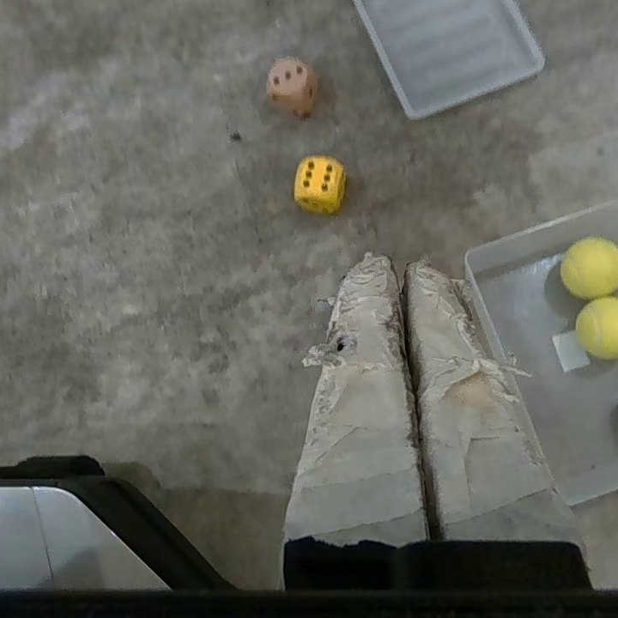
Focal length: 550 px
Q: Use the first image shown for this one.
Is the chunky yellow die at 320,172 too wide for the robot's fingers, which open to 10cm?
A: no
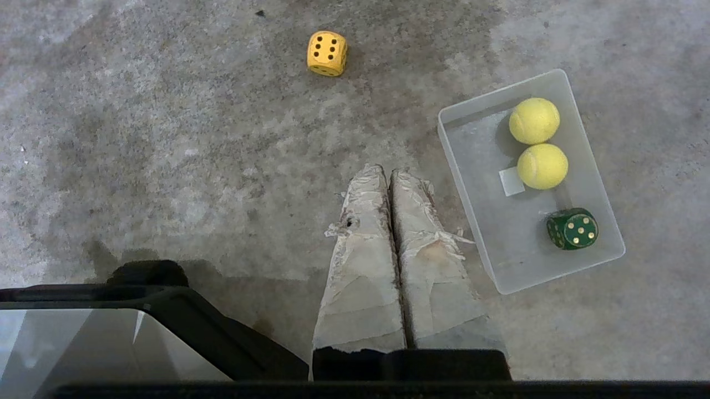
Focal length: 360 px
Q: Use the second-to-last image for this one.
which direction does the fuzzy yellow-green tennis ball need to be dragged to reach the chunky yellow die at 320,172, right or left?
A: left
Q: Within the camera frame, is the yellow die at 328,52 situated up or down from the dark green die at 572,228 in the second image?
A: up
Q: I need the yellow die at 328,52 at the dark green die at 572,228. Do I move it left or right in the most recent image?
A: right
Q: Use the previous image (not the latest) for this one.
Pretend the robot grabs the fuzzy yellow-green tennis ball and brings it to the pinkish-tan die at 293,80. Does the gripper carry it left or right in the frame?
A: left
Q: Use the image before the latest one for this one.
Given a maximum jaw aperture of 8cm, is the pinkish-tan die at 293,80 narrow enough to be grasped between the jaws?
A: yes
